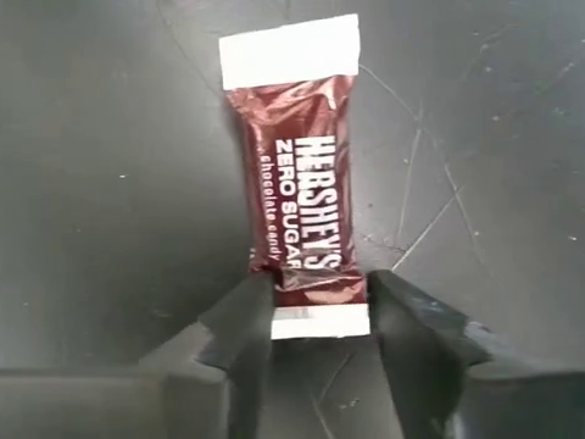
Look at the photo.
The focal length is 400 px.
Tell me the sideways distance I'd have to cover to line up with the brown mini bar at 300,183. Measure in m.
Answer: 0.006 m left.
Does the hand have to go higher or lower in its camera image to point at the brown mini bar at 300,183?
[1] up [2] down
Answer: [1] up
